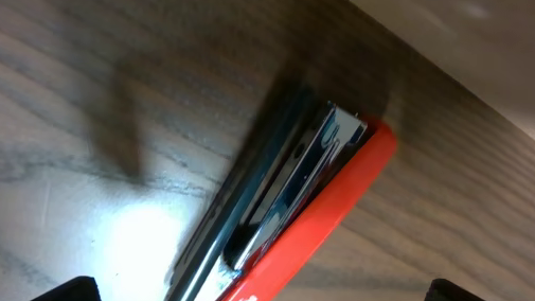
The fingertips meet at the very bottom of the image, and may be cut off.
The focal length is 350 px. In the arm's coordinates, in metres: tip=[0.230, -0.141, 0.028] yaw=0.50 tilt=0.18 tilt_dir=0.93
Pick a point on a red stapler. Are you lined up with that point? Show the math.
Red stapler: pixel (288, 196)
Going straight down, the gripper lands at: (245, 249)
Error right in the picture ≈ 0.014 m
Error up in the picture ≈ 0.020 m
Picture right, in the arm's axes = (cos(yaw), sin(yaw)) = (cos(0.50), sin(0.50)) = (0.878, 0.479)
Picture up, in the arm's axes = (-sin(yaw), cos(yaw)) = (-0.479, 0.878)
Move = error right · picture right + error up · picture up = 0.014 · (0.878, 0.479) + 0.020 · (-0.479, 0.878) = (0.003, 0.024) m
New position = tip + move = (0.230, -0.141) + (0.003, 0.024) = (0.233, -0.117) m
Length of the move = √(0.003² + 0.024²) = 0.024 m
Lined up (within 0.02 m)? 0.024 ≥ 0.02, so no
